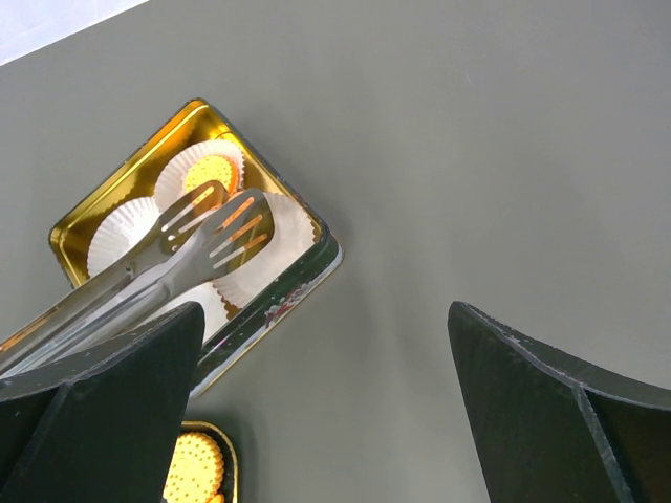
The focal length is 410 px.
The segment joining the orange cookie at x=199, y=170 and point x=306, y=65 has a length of 0.138 m.
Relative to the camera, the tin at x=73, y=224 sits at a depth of 0.332 m.
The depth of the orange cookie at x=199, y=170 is 0.346 m.
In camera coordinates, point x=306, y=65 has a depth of 0.375 m.
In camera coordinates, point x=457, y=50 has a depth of 0.338 m.
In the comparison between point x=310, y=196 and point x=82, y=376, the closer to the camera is point x=82, y=376.
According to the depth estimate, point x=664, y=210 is 0.264 m from the camera.
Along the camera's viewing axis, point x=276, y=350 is 0.306 m out.
